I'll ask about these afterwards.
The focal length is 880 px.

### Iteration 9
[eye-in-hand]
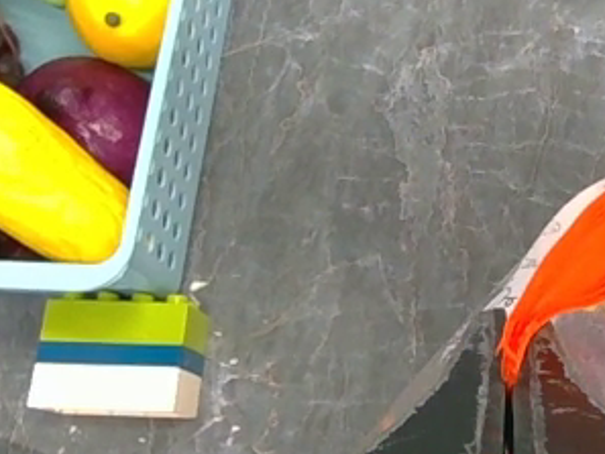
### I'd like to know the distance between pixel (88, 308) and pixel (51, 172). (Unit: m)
0.070 m.


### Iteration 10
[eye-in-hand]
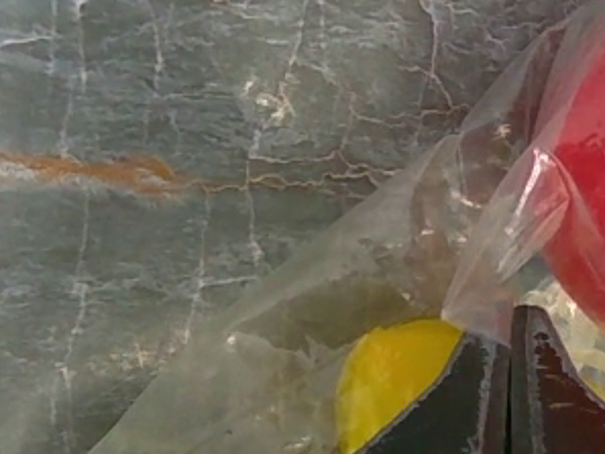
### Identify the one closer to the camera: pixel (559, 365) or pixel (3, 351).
Pixel (559, 365).

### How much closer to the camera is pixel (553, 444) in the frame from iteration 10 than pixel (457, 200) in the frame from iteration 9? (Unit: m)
0.354 m.


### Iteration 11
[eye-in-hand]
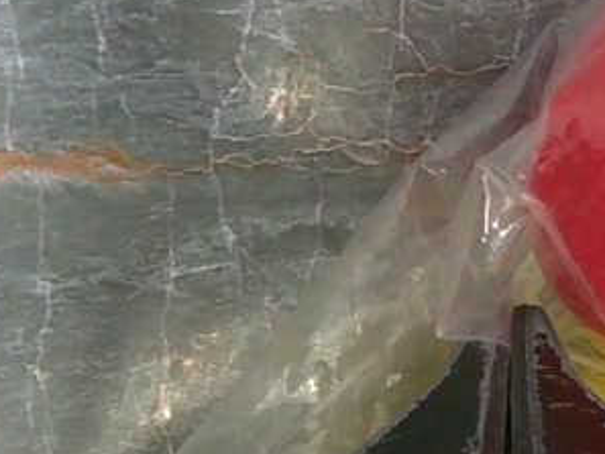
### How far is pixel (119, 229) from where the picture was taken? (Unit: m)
0.150 m.

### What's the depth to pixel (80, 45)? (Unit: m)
0.139 m.

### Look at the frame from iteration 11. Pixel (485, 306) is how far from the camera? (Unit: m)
0.142 m.


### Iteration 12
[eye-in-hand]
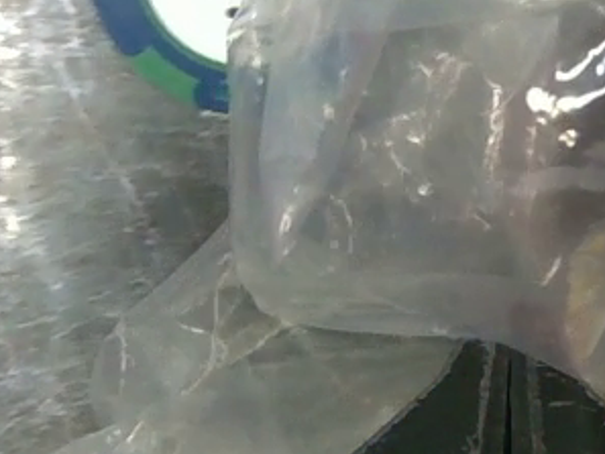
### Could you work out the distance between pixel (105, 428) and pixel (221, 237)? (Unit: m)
0.035 m.

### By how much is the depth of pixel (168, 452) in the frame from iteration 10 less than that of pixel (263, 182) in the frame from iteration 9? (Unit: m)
0.295 m.

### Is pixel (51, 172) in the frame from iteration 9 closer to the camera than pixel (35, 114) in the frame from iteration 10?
No.


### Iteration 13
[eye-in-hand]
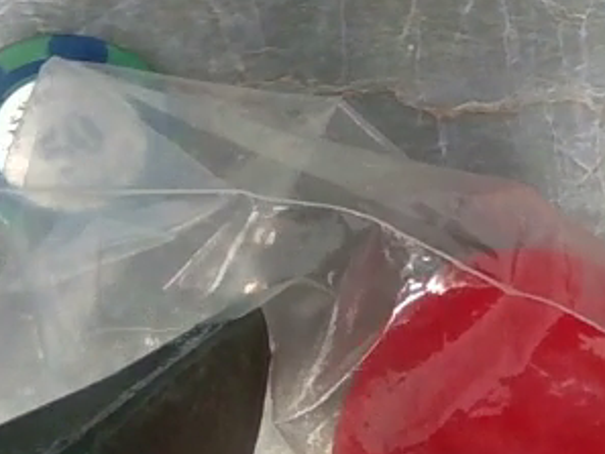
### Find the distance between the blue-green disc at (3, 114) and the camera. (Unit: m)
0.177 m.

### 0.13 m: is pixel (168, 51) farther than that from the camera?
Yes.

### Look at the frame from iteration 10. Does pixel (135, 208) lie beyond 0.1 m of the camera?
Yes.

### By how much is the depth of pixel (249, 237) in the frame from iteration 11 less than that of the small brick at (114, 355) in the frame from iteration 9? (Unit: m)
0.262 m.

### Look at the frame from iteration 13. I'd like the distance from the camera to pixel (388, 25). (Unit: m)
0.185 m.

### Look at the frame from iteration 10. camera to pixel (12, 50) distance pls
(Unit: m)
0.141 m.

